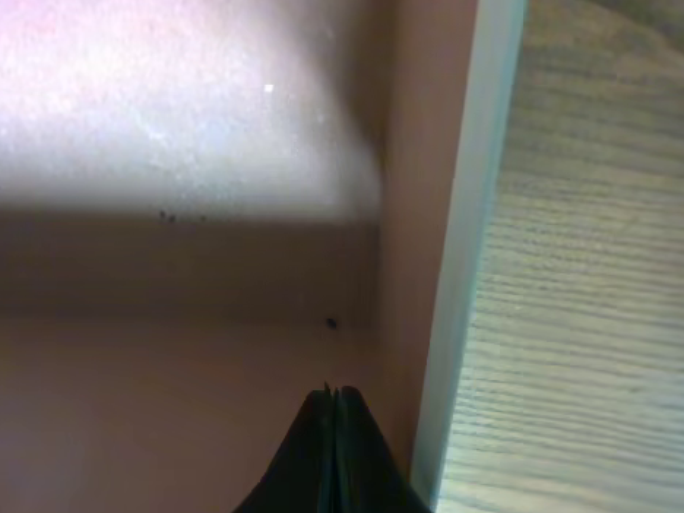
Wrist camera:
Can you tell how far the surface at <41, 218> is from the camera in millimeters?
150

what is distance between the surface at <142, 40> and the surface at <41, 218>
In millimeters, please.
67

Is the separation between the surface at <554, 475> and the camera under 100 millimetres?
No

